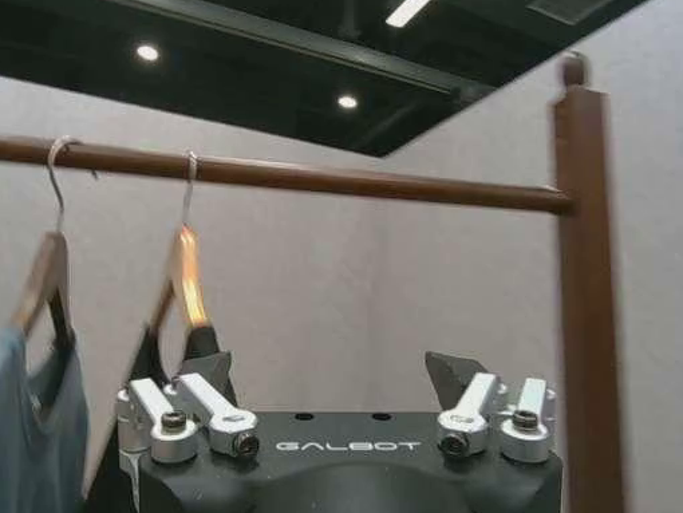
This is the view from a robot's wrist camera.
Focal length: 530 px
Input: Checking: how far is the spot at pixel column 139, row 208 from my camera right now (centimetres)?
Output: About 208 cm from the camera.
Input: How far away does the spot at pixel column 596, row 422 sit from the point where this was shot (centimetres)?
Output: Estimated at 45 cm.
Input: Judge whether the spot at pixel column 680, row 453 lies more than 250 cm away from the camera. True or false?
Output: false
